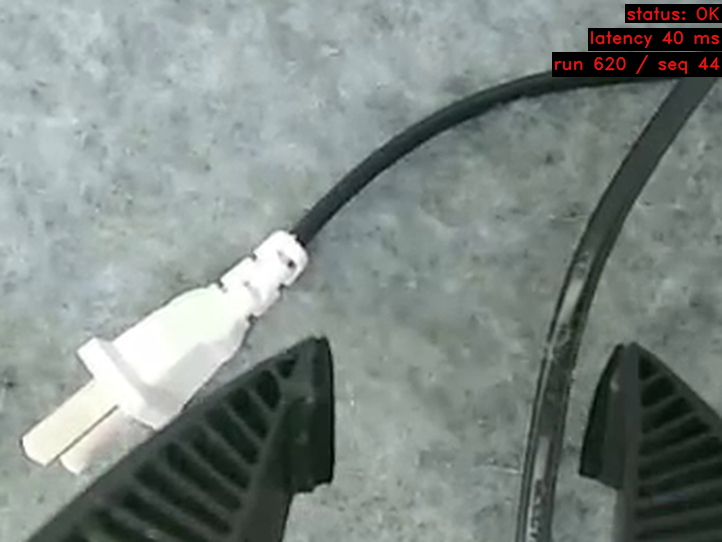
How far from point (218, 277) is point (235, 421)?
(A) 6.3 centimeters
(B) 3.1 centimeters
(A) 6.3 centimeters
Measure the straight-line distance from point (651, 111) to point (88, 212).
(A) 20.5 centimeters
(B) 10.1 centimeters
(B) 10.1 centimeters
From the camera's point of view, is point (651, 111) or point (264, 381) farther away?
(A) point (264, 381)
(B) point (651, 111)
(B) point (651, 111)
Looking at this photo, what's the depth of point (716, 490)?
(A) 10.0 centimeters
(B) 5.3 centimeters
(A) 10.0 centimeters
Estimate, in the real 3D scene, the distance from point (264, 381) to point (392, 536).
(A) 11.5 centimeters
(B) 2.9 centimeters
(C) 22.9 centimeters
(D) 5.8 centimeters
(D) 5.8 centimeters
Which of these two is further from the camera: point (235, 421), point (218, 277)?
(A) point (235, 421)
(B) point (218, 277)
(B) point (218, 277)
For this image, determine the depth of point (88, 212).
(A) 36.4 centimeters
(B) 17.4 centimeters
(B) 17.4 centimeters
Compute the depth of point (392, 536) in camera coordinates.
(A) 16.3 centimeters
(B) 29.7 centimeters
(A) 16.3 centimeters
